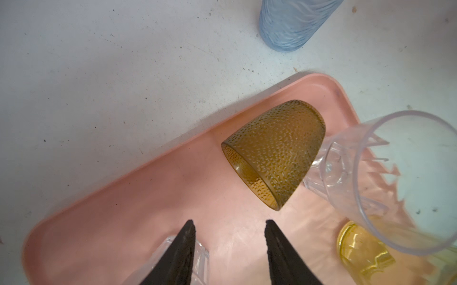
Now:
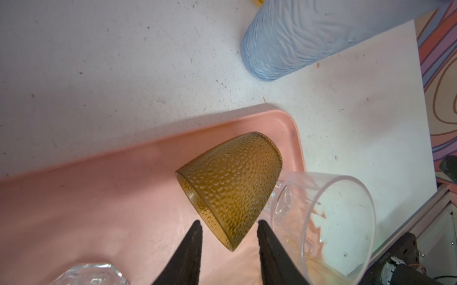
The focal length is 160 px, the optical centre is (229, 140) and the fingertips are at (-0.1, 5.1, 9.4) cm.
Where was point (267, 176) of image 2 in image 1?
[307, 135]
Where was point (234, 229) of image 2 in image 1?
[282, 189]
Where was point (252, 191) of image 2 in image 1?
[295, 151]
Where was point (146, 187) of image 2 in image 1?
[205, 173]
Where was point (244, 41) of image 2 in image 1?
[260, 22]
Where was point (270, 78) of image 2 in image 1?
[295, 45]
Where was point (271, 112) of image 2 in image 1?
[305, 79]
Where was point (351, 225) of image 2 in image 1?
[436, 173]
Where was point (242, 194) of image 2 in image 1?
[285, 155]
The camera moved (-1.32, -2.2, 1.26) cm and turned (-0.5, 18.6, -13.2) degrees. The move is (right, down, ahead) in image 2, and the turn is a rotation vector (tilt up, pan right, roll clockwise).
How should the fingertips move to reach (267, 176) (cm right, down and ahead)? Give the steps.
Match in image 1: (307, 135)
Lens distortion: small, but non-square pixels can throw off triangulation
Depth by eye ~ 12.7 cm
Right of the camera ~ 3.0 cm
Down from the camera ~ 2.7 cm
Offset = (right, down, depth) - fingertips = (3.0, 2.7, 12.7) - (-0.1, 5.1, 9.4) = (3.1, -2.4, 3.3) cm
Would closing now pinch that exact spot? no
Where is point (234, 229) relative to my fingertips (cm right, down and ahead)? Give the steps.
Match in image 1: (282, 189)
Lens distortion: small
With the camera's turn undone = (282, 189) rotated by (0.5, -18.6, 13.2) degrees = (217, 190)
Shift in y = 190 - 229 = -39 px
Pixels from centre = 190 - 140 = 50 px
Depth = (focal length * move down - pixels from centre * move ahead) / shift = (160 * (-2.2) - 50 * 1.26) / (-39) = (-352 - 63) / (-39) = -415 / (-39) = 10.6 cm
Right of the camera ~ 0.3 cm
Down from the camera ~ 5.5 cm
Offset = (right, down, depth) - fingertips = (0.3, 5.5, 10.6) - (-0.1, 5.1, 9.4) = (0.4, 0.4, 1.2) cm
Would closing now pinch that exact spot? maybe
